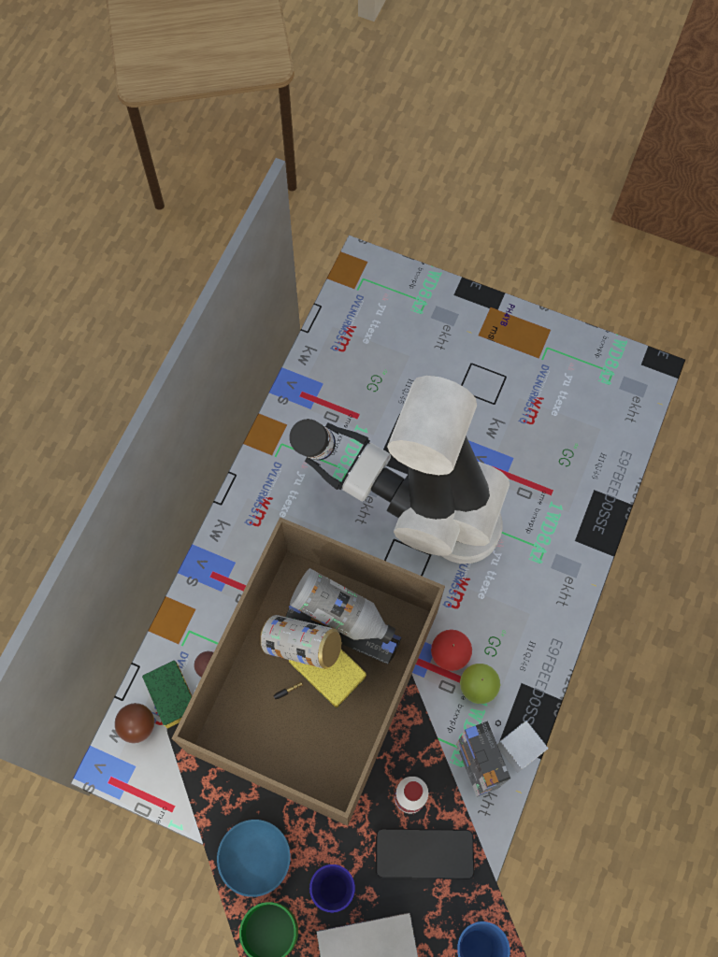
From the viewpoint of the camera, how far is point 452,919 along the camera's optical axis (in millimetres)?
1797

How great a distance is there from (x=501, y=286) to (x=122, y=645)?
1.440 m

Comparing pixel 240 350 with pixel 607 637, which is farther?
pixel 607 637

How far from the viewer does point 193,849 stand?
2.517 meters

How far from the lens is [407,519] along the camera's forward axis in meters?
1.846

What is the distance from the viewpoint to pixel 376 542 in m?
2.027

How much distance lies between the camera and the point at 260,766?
6.164 feet

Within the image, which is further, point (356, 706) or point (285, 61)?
point (285, 61)

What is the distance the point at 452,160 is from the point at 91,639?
1.810m

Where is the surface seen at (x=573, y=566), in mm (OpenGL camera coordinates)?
(390, -161, -2013)

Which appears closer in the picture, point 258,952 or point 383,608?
point 258,952

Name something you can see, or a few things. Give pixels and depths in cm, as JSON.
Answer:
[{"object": "bottle", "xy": [312, 439], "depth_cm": 179.8}, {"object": "box", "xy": [482, 759], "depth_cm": 172.5}]

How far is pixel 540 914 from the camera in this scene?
2.471 meters

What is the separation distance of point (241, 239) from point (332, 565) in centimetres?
63.7

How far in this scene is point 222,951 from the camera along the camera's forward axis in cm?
244.0

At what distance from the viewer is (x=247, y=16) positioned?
2.804 metres

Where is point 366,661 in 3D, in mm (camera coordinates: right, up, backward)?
(14, -321, -1945)

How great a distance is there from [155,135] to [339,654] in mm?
1978
